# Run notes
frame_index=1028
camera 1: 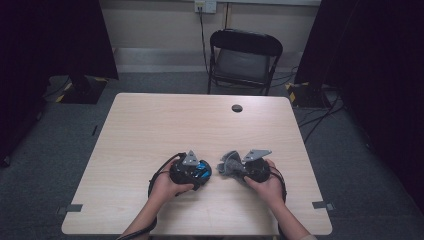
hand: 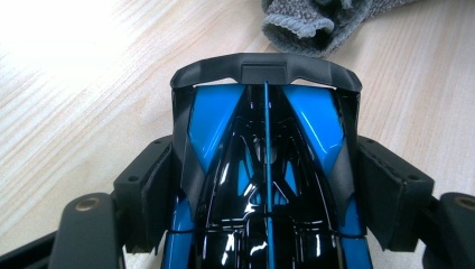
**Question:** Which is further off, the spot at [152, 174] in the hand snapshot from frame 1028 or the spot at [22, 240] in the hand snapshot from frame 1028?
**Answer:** the spot at [22, 240] in the hand snapshot from frame 1028

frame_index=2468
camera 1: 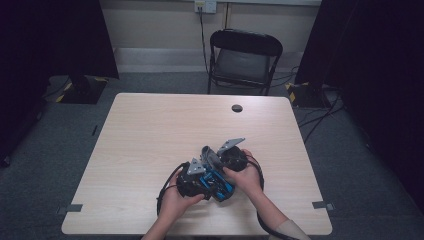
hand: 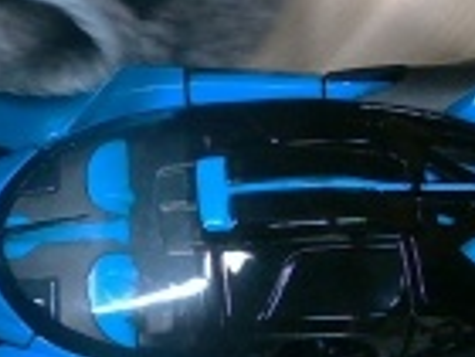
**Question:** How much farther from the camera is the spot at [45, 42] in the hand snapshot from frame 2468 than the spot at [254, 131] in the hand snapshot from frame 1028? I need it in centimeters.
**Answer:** 3 centimetres

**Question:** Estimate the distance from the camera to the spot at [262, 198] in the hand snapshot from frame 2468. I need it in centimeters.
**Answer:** approx. 10 centimetres

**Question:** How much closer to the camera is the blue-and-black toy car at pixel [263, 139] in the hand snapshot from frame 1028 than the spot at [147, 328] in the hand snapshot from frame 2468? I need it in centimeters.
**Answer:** 2 centimetres

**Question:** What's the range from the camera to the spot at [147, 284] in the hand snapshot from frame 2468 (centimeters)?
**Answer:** approx. 10 centimetres

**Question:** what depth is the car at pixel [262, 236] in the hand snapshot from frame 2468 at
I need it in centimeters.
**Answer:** approx. 10 centimetres

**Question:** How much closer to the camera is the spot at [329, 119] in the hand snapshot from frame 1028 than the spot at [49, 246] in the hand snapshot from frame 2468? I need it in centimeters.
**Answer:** 3 centimetres

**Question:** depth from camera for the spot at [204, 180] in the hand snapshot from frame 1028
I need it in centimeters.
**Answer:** approx. 7 centimetres

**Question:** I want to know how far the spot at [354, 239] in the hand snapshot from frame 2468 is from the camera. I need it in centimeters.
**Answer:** approx. 10 centimetres

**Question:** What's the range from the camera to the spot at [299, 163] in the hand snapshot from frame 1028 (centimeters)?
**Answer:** approx. 8 centimetres

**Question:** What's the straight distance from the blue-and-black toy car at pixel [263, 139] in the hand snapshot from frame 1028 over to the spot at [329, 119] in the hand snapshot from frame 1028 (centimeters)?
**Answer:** approx. 2 centimetres

